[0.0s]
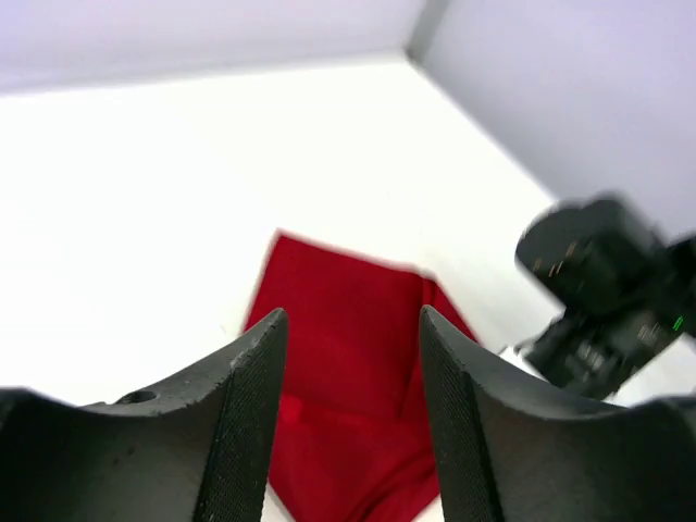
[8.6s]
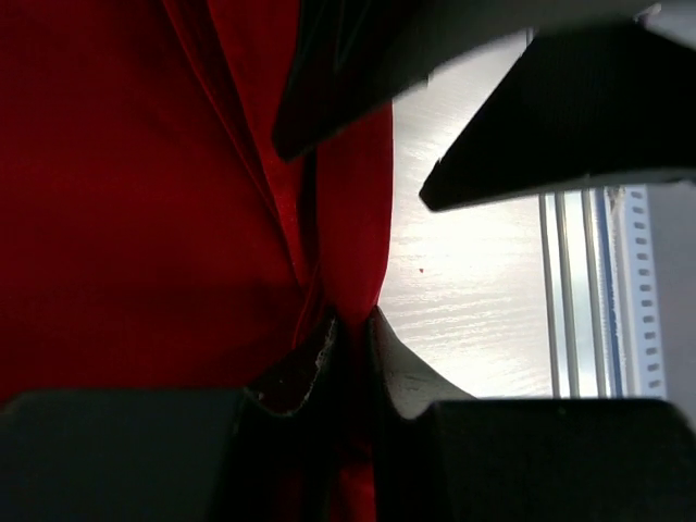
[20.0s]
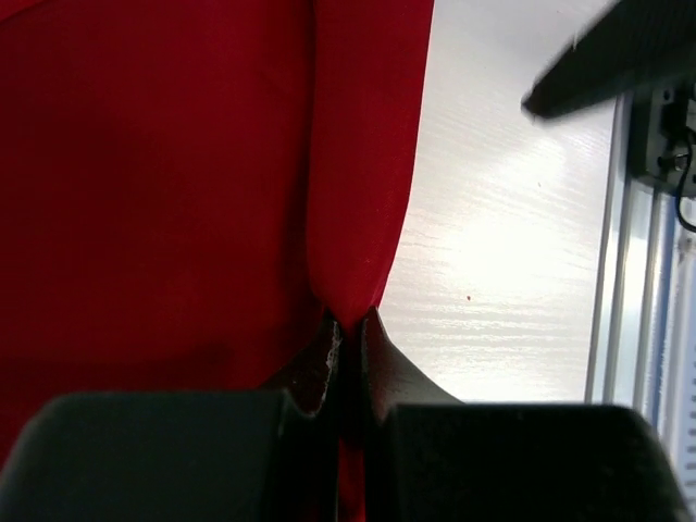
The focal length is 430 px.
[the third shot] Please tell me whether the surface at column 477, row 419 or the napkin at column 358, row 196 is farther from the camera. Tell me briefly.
It would be the napkin at column 358, row 196.

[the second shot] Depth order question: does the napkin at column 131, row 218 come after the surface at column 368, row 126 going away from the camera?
no

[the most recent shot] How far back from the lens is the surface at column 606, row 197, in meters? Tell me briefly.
Close to 0.236 meters.

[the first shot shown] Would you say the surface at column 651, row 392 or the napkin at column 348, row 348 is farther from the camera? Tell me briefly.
The surface at column 651, row 392 is farther.

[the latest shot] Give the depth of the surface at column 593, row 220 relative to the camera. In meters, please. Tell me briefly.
Approximately 0.231 meters.

